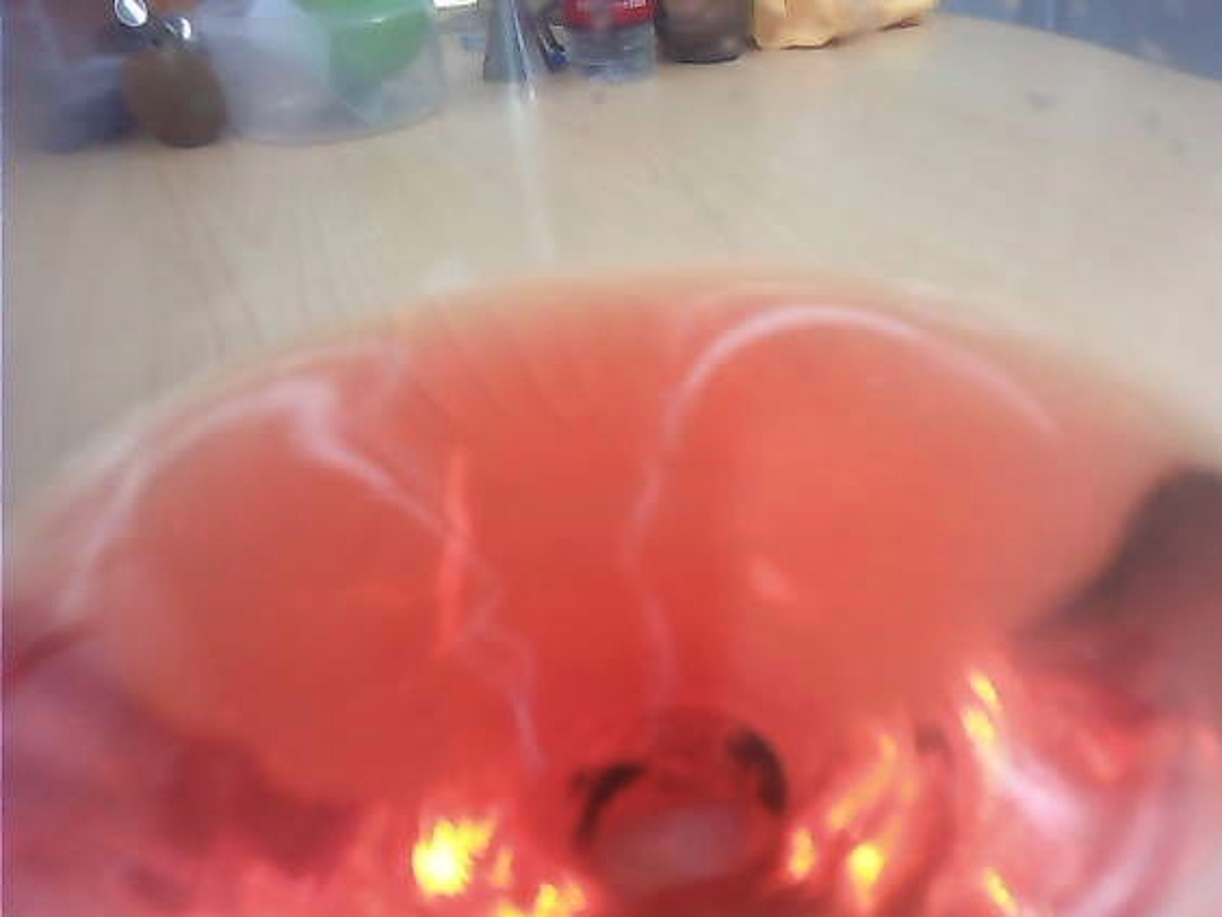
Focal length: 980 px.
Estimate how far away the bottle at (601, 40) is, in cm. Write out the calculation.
Real size: about 6.5 cm
Endpoints: (568, 40), (655, 40)
Apparent size = 655 - 568 = 87 px
Distance = focal length * real size / apparent size = 980 * 6.5 / 87 = 73.2 cm
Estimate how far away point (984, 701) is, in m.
0.238
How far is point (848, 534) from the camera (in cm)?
29.7
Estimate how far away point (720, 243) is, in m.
0.476
